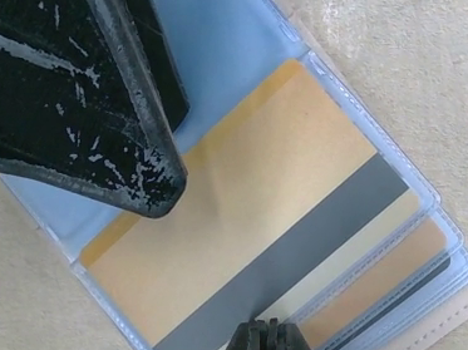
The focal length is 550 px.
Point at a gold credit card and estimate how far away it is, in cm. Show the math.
Pixel: (295, 200)
Edges: (134, 326), (360, 130)
Apparent span = sqrt((360 - 134)^2 + (326 - 130)^2) = 299 px
True span ≈ 8.8 cm
Distance = focal length * true span / apparent span = 550 * 8.8 / 299 = 16.2 cm
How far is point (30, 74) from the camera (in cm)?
9.5
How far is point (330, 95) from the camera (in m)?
0.155
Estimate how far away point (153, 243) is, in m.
0.161
